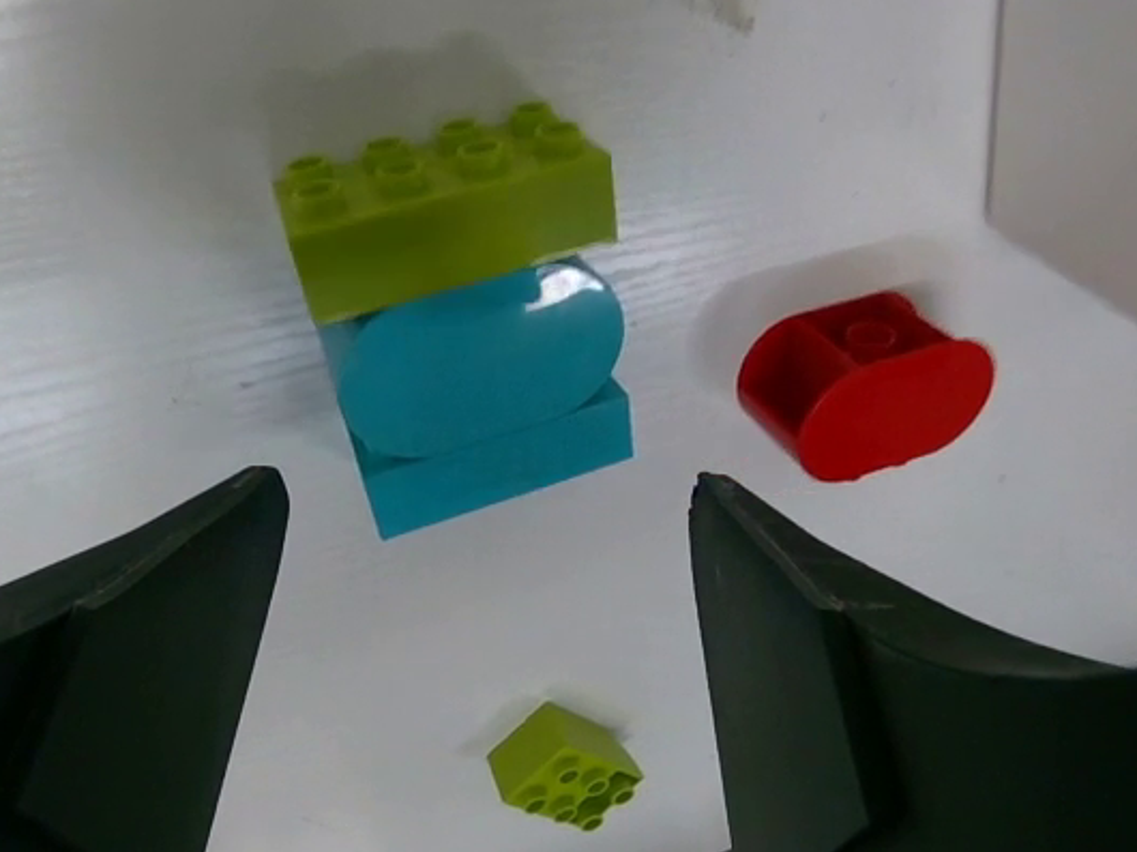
The horizontal direction the lime green lego at pixel (395,226) must move in the image to reach the red lego at pixel (859,387) is right.
the on-screen vertical direction for getting the lime green lego at pixel (395,226) to the red lego at pixel (859,387) is down
